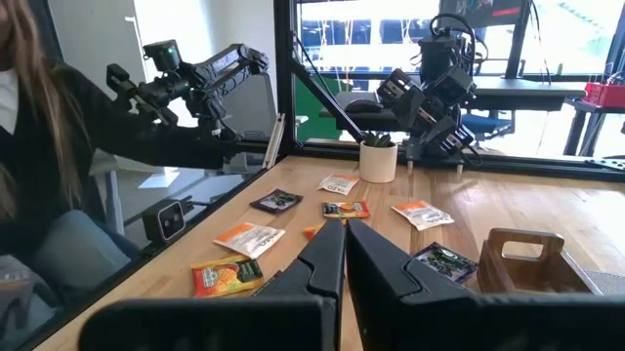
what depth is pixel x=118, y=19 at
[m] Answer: 2.23
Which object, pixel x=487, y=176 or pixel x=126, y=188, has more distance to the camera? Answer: pixel x=126, y=188
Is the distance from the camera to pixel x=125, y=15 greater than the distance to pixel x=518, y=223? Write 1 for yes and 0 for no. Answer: 1
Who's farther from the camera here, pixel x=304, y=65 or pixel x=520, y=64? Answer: pixel x=520, y=64
